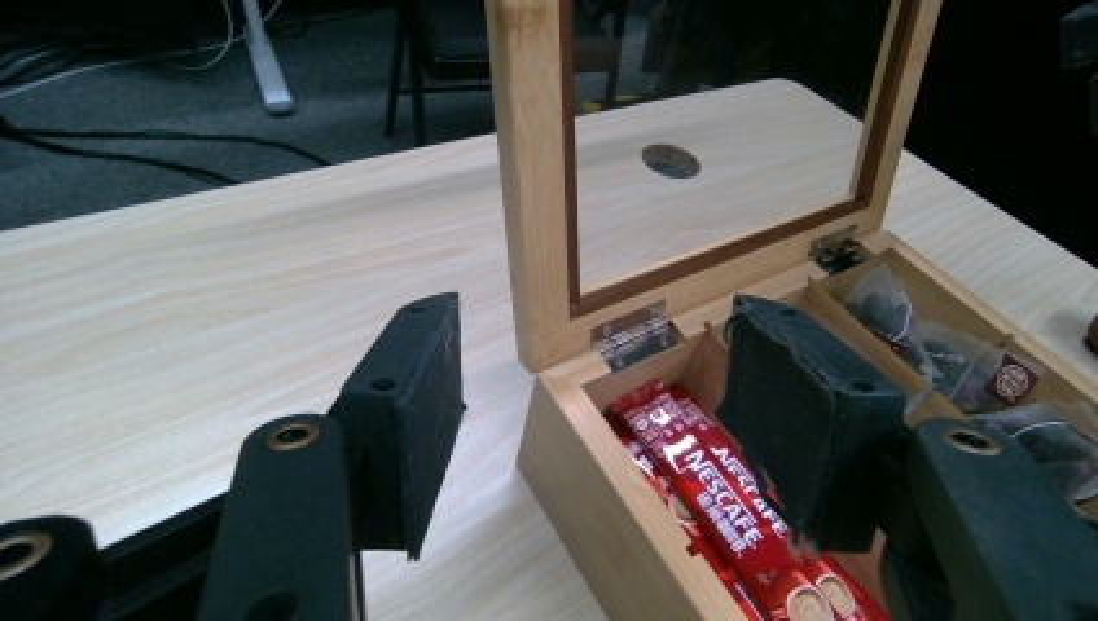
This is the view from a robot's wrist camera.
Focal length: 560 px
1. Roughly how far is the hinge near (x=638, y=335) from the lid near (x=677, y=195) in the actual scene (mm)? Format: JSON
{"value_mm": 59}
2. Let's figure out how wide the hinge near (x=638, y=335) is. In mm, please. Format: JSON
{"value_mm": 18}
